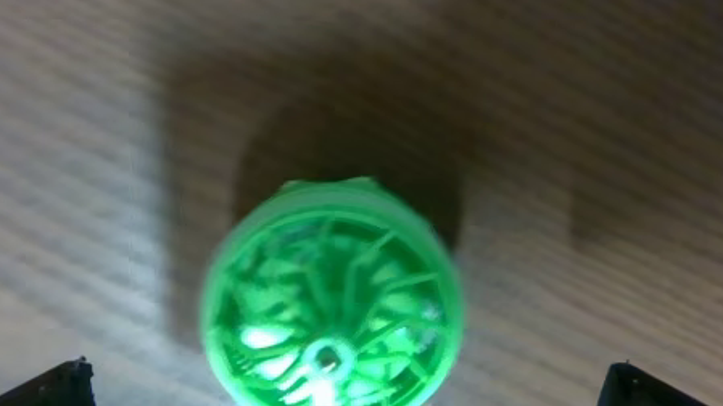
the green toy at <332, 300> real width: 5.1cm.
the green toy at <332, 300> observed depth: 9.6cm.
